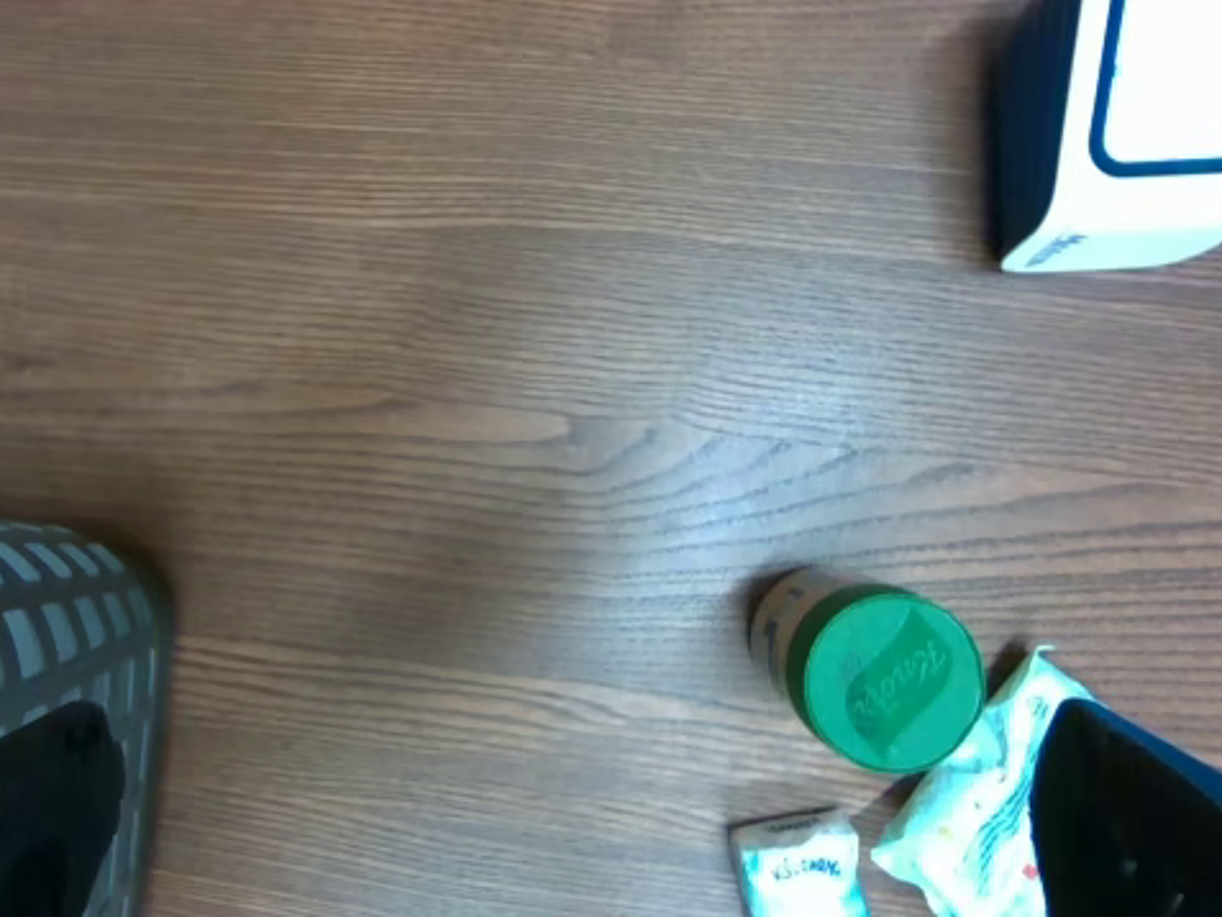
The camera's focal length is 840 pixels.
### If the picture were mirrored top-to-bottom, would the jar lid located at (x=890, y=687) then sit nearer the bottom edge than the packet located at (x=798, y=849)?
a: yes
b: no
a

### The packet located at (x=798, y=849) should sit in the middle of the final image. Trimming is not allowed, only adding canvas: which side, left or right?
a: left
b: right
b

### To move the jar lid located at (x=890, y=687) closer to the middle of the picture, which way would it have to go, right or left?
a: right
b: left
b

### If one sentence says the packet located at (x=798, y=849) is not left of centre and another says the packet located at (x=798, y=849) is not right of centre, which sentence is correct, the second or the first?
a: the second
b: the first
b

